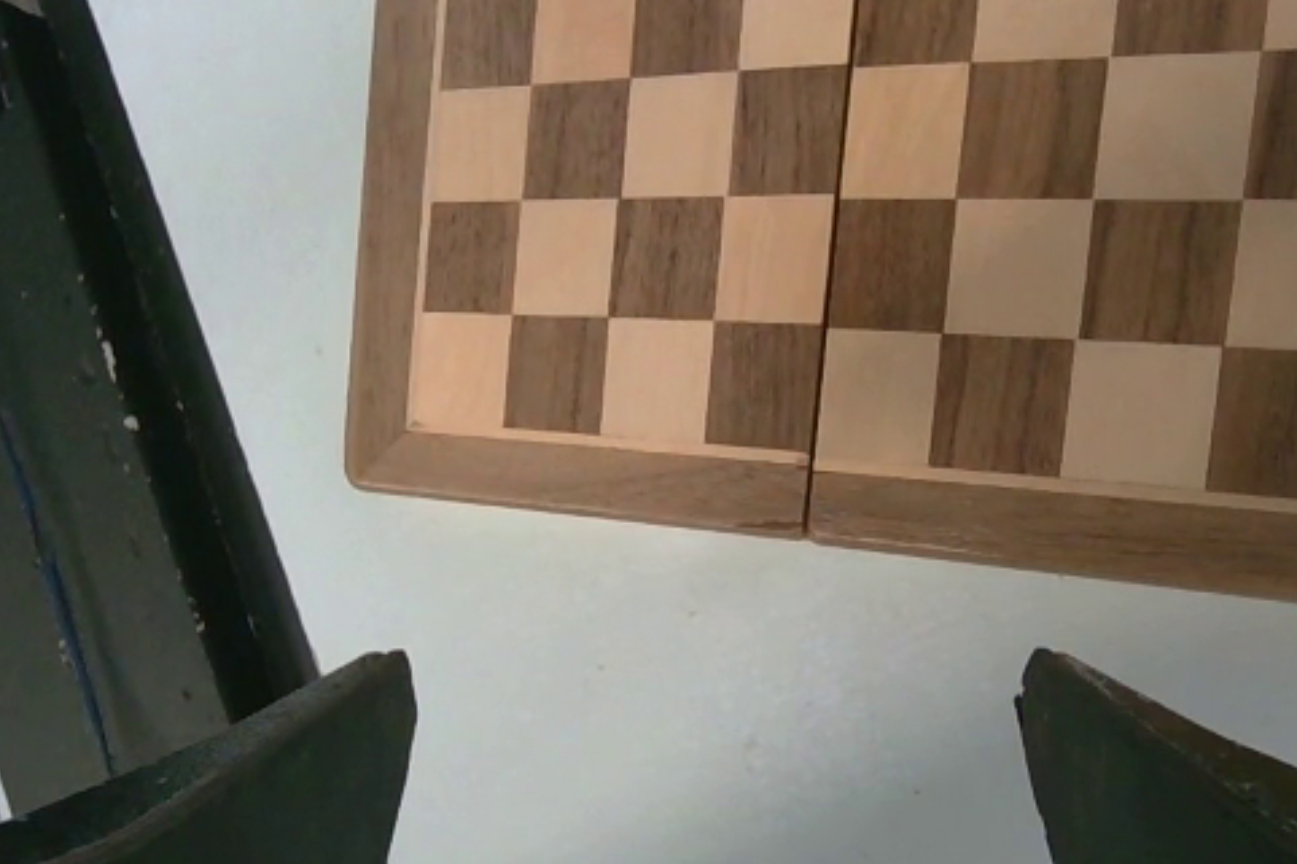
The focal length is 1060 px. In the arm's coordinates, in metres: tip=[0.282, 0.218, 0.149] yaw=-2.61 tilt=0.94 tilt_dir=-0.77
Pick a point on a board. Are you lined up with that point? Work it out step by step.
Board: at (1155, 205)
Where the gripper would land, going straight down: (895, 622)
Gap right in the image ≈ 0.063 m
Gap up in the image ≈ 0.091 m
Image right, in the arm's axes = (cos(yaw), sin(yaw)) = (cos(-2.61), sin(-2.61)) = (-0.862, -0.507)
Image up, in the arm's axes = (-sin(yaw), cos(yaw)) = (0.507, -0.862)
Move = gap right · image right + gap up · image up = 0.063 · (-0.862, -0.507) + 0.091 · (0.507, -0.862) = (-0.008, -0.110) m
New position = tip + move = (0.282, 0.218) + (-0.008, -0.110) = (0.274, 0.108) m
Length of the move = √((-0.008)² + (-0.110)²) = 0.110 m
Lined up (within 0.02 m)? 0.110 ≥ 0.02, so no
